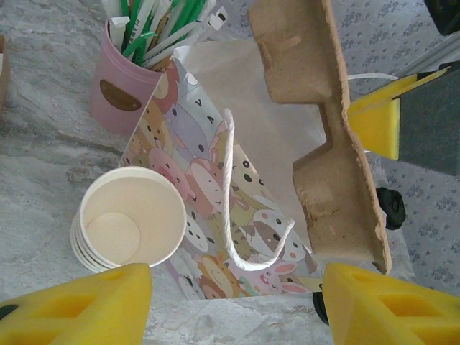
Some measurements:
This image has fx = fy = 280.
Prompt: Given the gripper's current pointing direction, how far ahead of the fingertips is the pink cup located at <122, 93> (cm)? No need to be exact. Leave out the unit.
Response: 30

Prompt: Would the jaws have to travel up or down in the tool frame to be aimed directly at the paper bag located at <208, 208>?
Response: down

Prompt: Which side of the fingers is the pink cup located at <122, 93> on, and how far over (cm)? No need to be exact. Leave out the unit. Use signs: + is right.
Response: -15

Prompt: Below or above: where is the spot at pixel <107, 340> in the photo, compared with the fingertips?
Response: below

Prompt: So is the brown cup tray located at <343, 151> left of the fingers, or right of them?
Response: right

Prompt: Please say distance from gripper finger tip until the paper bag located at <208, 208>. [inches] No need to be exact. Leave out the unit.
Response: 7

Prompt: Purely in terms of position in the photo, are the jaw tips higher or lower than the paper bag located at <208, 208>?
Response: lower

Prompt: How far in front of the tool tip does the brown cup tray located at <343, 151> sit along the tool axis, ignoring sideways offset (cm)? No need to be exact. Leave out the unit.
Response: 8

